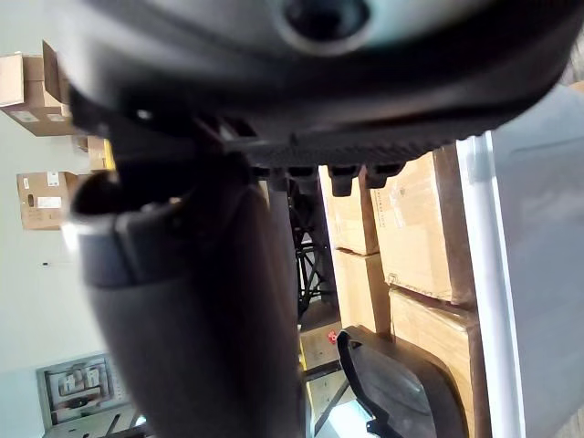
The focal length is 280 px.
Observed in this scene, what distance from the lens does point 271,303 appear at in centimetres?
6.7

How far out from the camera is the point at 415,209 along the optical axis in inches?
12.85

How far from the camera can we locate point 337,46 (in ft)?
0.144

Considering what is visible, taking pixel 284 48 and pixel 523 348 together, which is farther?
pixel 523 348

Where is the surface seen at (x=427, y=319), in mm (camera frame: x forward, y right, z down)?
(341, 161, 118)

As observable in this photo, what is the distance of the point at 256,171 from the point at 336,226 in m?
0.443

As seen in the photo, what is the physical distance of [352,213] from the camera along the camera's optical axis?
461mm

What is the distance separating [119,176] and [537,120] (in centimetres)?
35.3

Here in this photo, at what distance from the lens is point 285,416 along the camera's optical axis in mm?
72

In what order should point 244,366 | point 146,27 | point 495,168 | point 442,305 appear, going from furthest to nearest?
point 442,305 → point 495,168 → point 244,366 → point 146,27

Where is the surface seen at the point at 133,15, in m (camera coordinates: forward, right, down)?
(0.040, -0.024, -0.031)

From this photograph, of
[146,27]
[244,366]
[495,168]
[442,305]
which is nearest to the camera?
[146,27]

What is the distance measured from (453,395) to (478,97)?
1.235 feet

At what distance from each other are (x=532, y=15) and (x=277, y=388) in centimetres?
8.9

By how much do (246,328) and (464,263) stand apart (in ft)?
0.988

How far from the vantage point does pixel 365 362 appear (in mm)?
433

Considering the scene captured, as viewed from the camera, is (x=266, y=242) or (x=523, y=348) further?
(x=523, y=348)

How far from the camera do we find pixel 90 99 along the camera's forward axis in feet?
0.157

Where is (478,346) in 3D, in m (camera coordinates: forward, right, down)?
(0.290, 0.191, 0.128)

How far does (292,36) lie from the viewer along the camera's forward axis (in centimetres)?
4.2

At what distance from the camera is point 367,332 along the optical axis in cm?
45.7

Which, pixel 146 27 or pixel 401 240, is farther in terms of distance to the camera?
pixel 401 240

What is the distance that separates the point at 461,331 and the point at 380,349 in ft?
0.438
